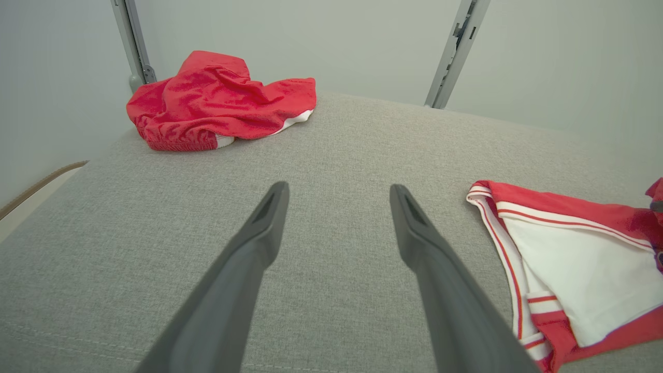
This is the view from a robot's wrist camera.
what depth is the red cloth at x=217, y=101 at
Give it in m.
0.341 m

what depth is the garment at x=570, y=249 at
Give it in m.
0.234 m

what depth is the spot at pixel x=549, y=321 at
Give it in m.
0.195 m

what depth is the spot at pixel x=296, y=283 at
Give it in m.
0.206 m

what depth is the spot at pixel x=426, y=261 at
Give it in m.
0.073 m

